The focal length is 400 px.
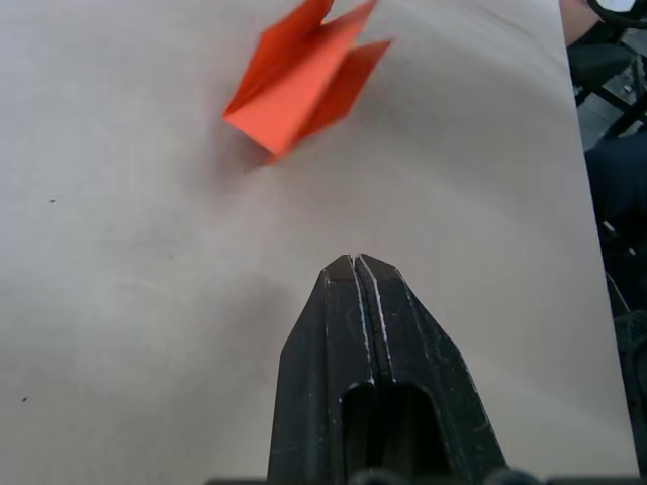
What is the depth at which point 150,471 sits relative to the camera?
0.298 ft

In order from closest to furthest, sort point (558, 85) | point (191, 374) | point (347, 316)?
point (347, 316) < point (191, 374) < point (558, 85)

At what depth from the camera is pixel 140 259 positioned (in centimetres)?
11.7

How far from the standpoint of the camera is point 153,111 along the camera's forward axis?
0.144 metres

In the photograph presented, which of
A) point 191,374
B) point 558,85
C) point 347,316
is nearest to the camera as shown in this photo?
point 347,316

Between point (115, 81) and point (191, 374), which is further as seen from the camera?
point (115, 81)

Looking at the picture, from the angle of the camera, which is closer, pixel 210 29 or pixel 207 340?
pixel 207 340

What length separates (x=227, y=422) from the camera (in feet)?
0.332

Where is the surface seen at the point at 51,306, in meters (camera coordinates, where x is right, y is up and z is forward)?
(-0.071, -0.017, 0.103)

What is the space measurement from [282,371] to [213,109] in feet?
0.395

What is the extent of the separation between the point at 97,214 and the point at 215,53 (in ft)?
0.302

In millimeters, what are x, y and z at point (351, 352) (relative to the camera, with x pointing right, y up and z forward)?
(5, -17, 63)

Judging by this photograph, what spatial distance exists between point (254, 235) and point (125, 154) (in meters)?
0.051

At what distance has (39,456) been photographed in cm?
8.7

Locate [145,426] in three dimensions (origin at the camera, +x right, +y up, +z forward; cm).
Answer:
(-4.3, -4.5, 9.5)

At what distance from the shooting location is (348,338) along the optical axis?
0.065 meters

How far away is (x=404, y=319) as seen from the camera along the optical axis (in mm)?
69

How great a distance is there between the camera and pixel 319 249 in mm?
138

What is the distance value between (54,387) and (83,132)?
0.268 feet

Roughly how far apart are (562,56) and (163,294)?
0.351 m

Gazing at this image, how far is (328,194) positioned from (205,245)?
0.051 metres

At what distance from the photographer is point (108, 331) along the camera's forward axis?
0.104 meters
